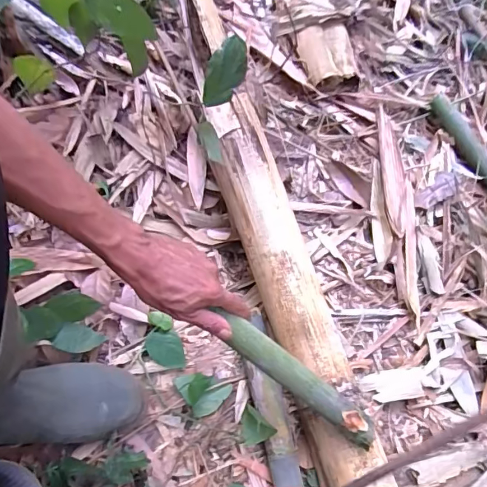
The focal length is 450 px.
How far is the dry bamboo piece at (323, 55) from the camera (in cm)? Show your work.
Edge pixels: (320, 24), (335, 84)
Actual size ≈ 12.3 cm
Size in pixels = sqrt((335 - 320)^2 + (84 - 24)^2) = 62 px
Depth = focal length * actual size / size in pixels = 450 * 12.3 / 62 = 89.3 cm
